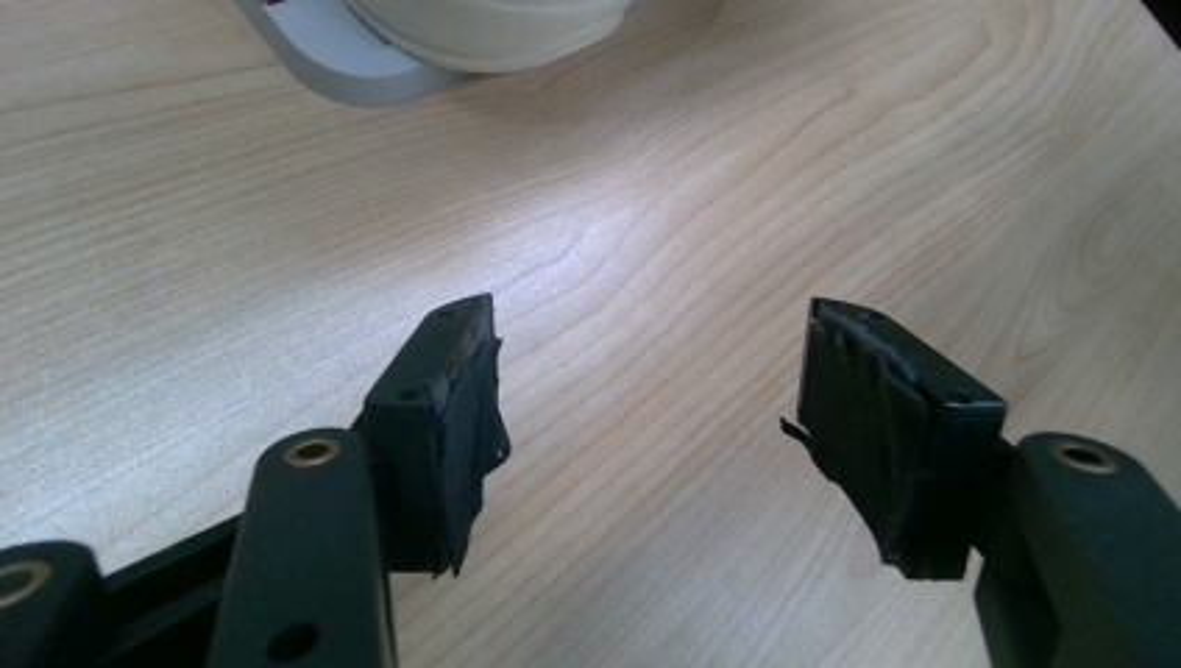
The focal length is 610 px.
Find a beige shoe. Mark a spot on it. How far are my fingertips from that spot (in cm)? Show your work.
Where the fingertips would meet: pixel (644, 344), depth ~ 11.2 cm
Beige shoe: pixel (474, 34), depth ~ 15.4 cm
Ahead = object depth - fingertip depth = 15.4 - 11.2 = 4.2 cm
Right of the fingertips ~ -4.0 cm
Down from the fingertips ~ -7.9 cm
Straight-line distance = sqrt(ahead**2 + right**2 + down**2) = sqrt(4.2**2 + (-4.0)**2 + (-7.9)**2) = 9.8 cm
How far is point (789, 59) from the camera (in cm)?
24.8
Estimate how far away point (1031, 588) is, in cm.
6.3
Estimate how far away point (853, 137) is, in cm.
24.7
